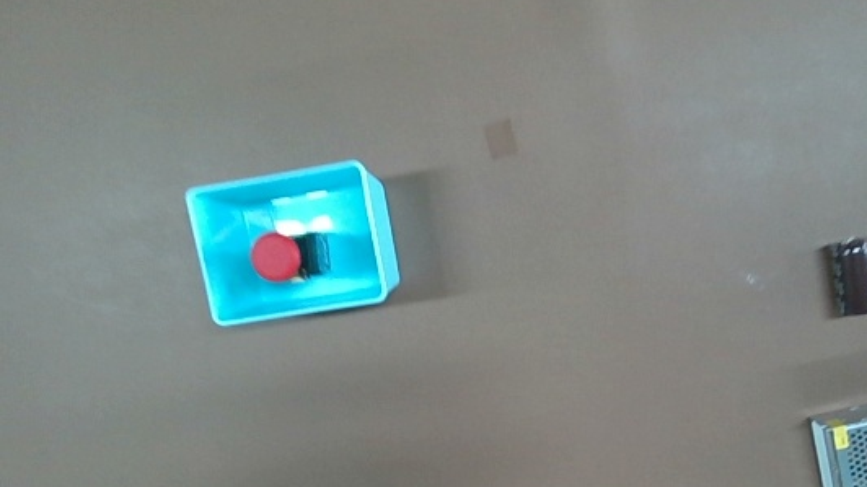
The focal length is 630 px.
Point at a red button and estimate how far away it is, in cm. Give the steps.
Position in the image: (277, 254)
Endpoints: (251, 257), (300, 257)
Apparent size = 300 - 251 = 49 px
Physical size ≈ 3.7 cm
Distance from the camera = focal length · physical size / apparent size = 630 · 3.7 / 49 = 47.6 cm
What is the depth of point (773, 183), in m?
0.53
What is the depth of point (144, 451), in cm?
59.7
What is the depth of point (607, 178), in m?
0.54
